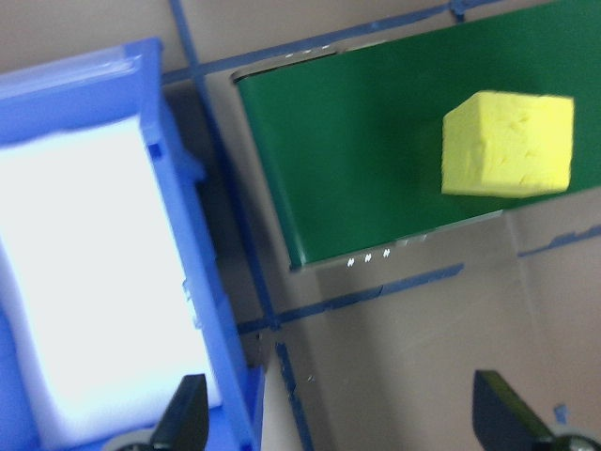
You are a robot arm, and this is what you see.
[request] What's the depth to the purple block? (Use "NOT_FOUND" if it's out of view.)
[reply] NOT_FOUND
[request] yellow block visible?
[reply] Yes.
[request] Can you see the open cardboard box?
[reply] No.
